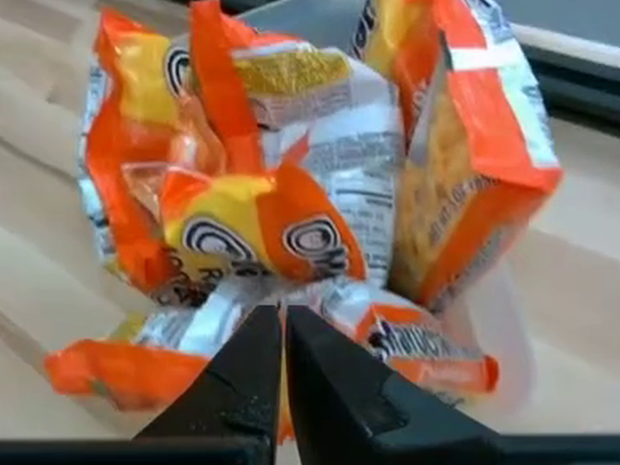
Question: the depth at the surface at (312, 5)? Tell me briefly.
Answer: About 9.1 inches from the camera.

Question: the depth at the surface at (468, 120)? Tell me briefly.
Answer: About 5.3 inches from the camera.

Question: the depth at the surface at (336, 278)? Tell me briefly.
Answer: About 5.5 inches from the camera.

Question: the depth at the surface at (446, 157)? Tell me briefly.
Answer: About 5.4 inches from the camera.

